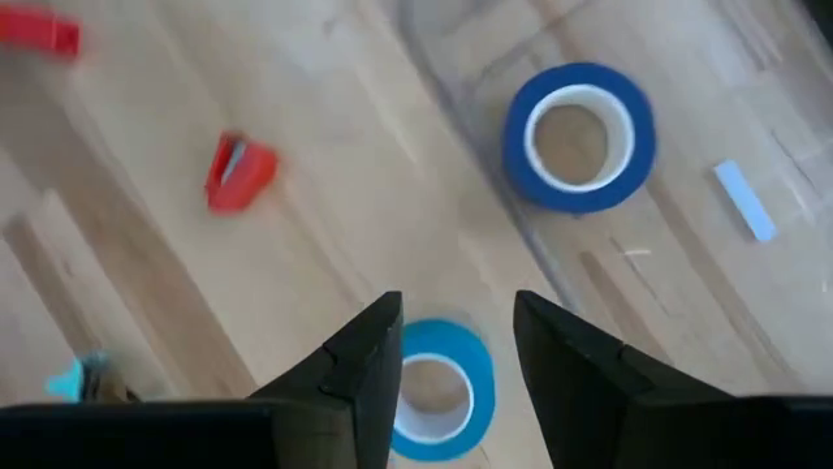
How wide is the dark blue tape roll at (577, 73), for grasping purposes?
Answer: 2.4 inches
